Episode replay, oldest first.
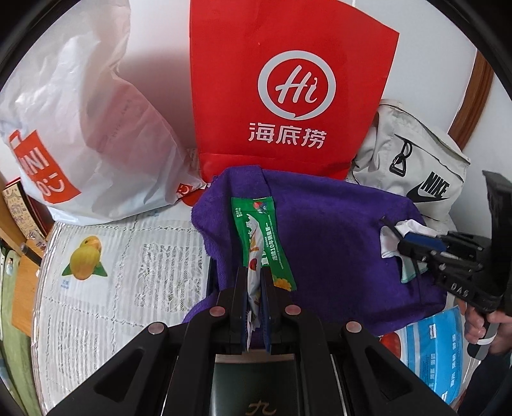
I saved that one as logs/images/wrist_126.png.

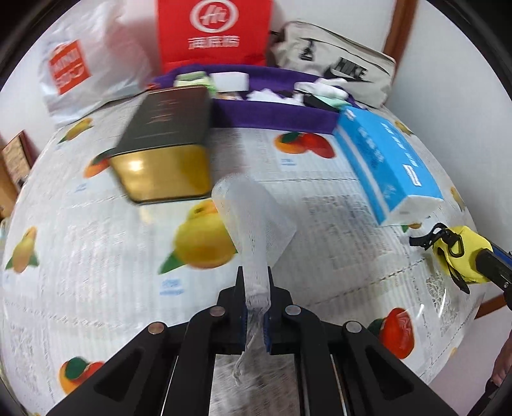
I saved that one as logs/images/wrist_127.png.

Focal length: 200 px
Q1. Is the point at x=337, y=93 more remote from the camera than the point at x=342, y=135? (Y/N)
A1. Y

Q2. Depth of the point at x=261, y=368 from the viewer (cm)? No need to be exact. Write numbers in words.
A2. eleven centimetres

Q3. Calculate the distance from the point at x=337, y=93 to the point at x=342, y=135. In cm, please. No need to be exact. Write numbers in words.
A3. twelve centimetres

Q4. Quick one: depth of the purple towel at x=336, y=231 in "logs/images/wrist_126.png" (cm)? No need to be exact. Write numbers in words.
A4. twenty-six centimetres

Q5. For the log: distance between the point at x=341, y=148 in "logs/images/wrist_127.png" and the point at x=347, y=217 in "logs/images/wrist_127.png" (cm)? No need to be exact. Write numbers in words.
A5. twelve centimetres

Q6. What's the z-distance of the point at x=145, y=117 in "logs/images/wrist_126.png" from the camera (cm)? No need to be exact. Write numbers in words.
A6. sixteen centimetres

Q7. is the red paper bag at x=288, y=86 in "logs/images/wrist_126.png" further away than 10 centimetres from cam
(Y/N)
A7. Y

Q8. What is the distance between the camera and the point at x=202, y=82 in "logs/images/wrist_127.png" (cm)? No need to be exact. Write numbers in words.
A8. twenty-four centimetres

